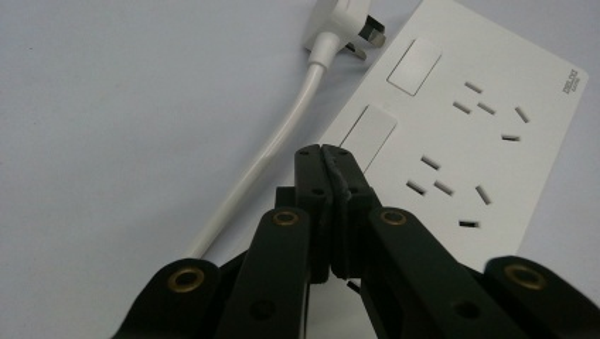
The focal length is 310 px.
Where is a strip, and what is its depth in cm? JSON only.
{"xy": [453, 133], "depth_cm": 12.7}
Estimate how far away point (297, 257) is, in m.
0.061
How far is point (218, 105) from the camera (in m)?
0.153
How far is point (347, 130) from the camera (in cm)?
12.5
